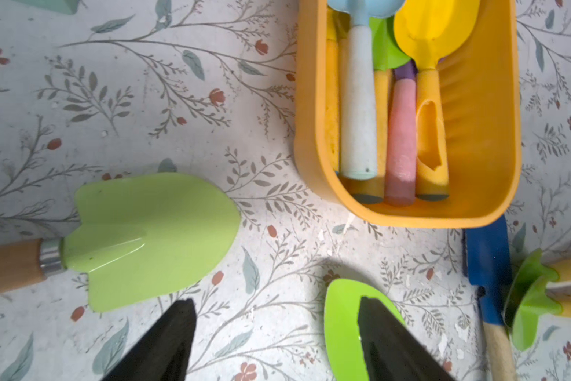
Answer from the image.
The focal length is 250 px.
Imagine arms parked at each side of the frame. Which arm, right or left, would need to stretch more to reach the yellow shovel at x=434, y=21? Left
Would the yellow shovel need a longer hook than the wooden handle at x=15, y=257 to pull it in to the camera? Yes
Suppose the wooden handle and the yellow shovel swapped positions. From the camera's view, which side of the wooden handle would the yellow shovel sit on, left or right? Left
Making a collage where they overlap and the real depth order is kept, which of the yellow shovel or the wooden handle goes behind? The yellow shovel
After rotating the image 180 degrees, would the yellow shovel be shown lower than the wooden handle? Yes
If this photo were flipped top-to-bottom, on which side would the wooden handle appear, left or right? Left
